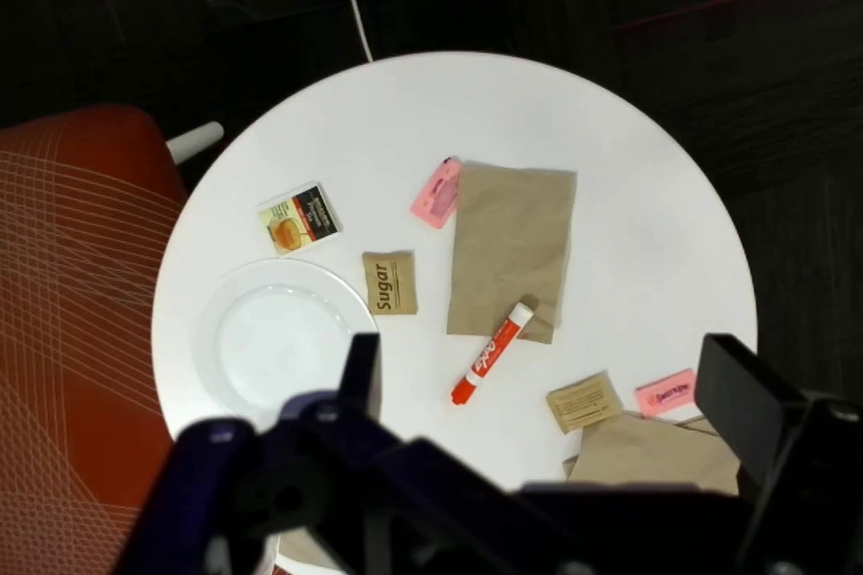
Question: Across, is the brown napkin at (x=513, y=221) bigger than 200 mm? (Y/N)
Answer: N.

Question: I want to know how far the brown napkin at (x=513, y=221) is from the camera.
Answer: Estimated at 548 mm.

